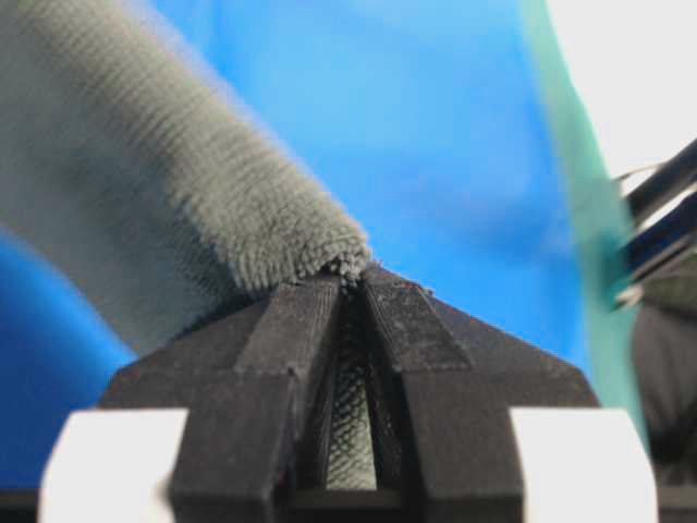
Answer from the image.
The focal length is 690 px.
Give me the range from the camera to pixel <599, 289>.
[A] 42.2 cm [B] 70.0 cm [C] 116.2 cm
A
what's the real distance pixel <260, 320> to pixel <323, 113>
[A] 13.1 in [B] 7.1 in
A
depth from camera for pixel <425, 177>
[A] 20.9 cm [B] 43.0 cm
B
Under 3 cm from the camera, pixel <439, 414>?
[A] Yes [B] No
B
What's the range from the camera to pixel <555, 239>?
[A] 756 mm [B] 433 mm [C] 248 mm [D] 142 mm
B
